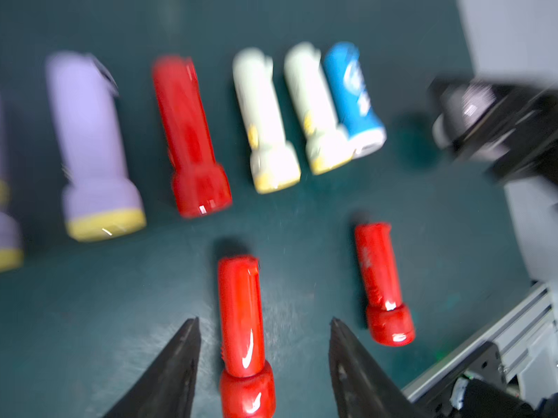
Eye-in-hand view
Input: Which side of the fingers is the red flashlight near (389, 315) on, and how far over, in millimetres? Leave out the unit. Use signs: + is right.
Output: 131
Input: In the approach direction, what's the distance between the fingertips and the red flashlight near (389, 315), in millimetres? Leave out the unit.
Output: 108
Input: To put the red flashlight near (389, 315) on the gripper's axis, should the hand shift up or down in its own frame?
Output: down
